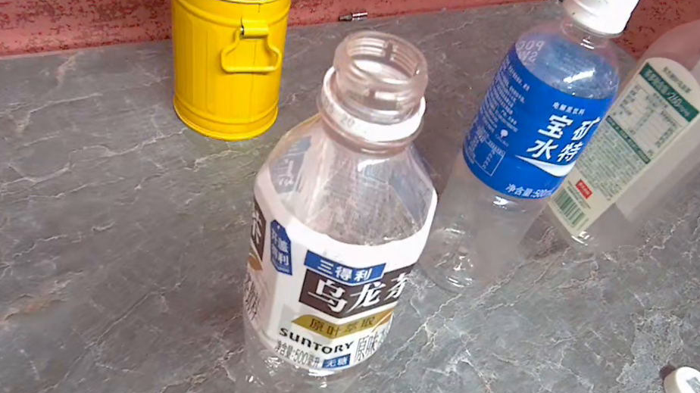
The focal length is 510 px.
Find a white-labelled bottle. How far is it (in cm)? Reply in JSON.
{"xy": [339, 243], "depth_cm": 15.8}
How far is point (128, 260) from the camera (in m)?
0.343
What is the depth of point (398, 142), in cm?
14.8
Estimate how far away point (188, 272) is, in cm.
34.6
